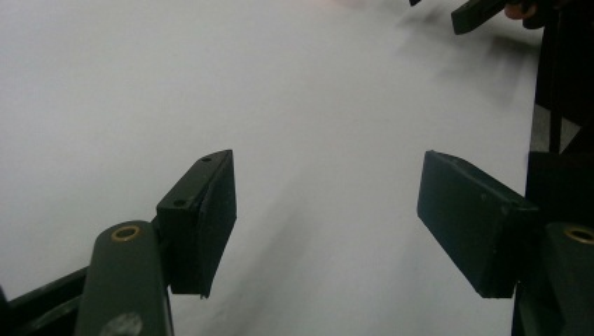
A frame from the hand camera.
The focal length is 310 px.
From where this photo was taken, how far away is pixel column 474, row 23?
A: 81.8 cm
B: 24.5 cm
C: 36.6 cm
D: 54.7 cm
B
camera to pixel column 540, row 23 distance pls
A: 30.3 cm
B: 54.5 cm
A
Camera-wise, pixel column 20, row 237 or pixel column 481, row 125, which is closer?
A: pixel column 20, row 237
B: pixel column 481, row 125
A
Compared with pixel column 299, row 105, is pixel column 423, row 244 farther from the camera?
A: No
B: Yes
A
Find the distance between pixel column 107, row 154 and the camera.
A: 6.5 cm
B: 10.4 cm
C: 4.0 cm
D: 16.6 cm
D
